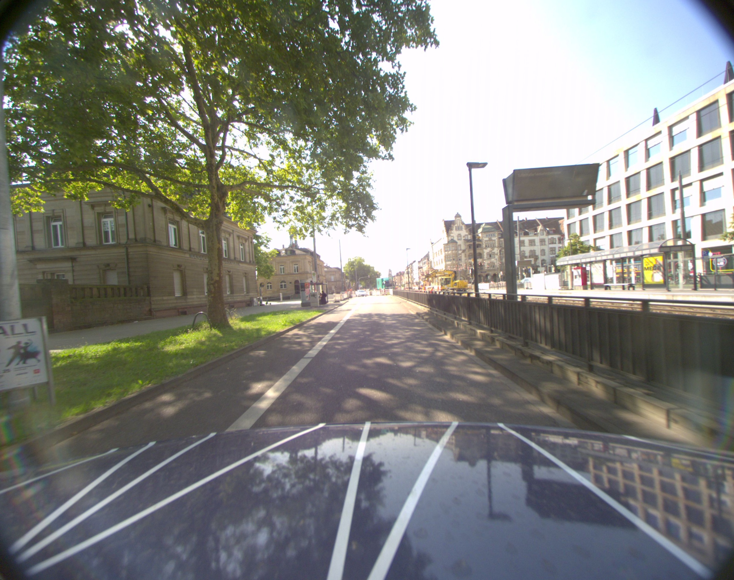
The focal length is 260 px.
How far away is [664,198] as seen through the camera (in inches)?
1235

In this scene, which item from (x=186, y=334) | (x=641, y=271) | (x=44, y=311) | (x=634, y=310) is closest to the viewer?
(x=186, y=334)

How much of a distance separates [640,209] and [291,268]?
60851mm

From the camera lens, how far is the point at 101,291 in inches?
576

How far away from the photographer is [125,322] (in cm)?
1566

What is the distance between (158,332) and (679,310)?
22.9 metres

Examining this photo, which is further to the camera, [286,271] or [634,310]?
[286,271]

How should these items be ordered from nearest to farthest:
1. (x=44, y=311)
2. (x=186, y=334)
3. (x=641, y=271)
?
(x=186, y=334) → (x=44, y=311) → (x=641, y=271)

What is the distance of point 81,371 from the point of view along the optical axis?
5770mm

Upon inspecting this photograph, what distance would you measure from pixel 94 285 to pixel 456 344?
23.7 m

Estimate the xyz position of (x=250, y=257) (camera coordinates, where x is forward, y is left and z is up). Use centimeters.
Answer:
(3214, 1474, 435)

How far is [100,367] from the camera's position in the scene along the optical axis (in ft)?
20.1

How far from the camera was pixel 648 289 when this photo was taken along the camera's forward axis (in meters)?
16.7

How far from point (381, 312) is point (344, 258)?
45.8 m

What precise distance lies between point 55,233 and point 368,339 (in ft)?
82.4

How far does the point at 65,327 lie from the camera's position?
41.5ft

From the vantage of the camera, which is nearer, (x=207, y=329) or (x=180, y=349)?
(x=180, y=349)

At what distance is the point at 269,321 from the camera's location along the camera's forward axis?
14580 mm

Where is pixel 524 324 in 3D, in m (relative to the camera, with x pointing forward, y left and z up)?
(4.58, -2.77, -0.56)

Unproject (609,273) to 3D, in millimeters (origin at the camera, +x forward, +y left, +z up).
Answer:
(19546, -18264, 1504)

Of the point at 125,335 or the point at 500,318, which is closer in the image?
the point at 500,318

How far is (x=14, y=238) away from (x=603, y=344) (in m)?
31.5

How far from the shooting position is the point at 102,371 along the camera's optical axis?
5.66 m
